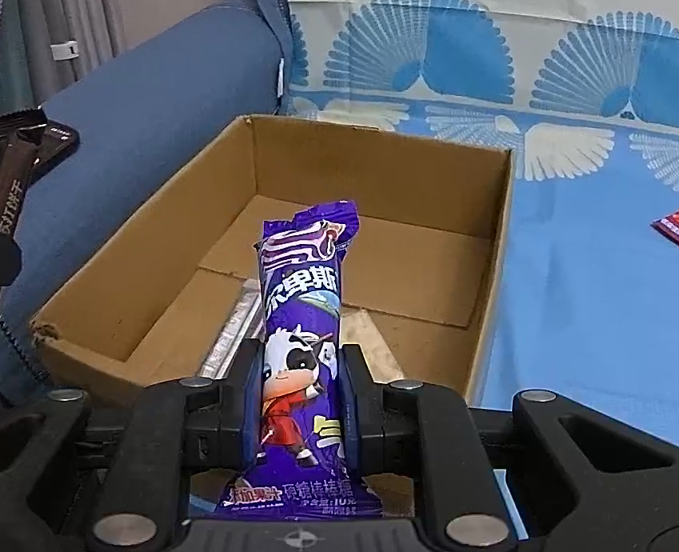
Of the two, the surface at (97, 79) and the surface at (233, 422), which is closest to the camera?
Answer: the surface at (233, 422)
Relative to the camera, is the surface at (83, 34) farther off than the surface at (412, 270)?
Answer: yes
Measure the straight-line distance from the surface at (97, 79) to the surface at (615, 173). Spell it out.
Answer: six hundred fifty-two millimetres
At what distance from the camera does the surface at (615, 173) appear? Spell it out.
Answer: seven hundred fourteen millimetres
